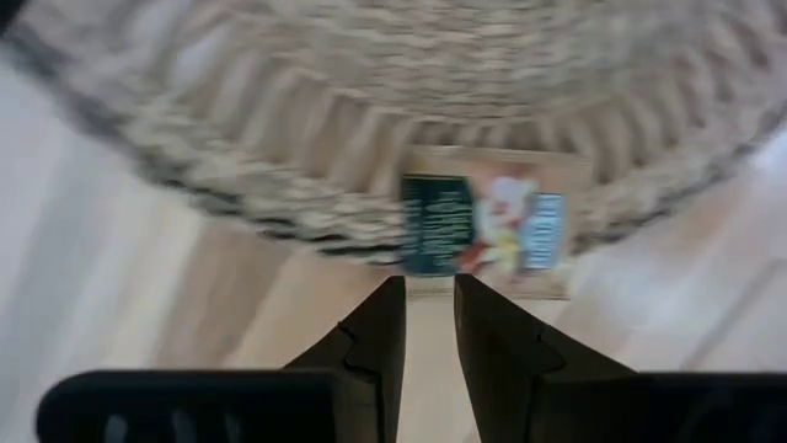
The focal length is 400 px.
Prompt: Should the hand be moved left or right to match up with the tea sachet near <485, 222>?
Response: right

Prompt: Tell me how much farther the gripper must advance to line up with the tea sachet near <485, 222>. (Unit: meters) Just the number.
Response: 0.067

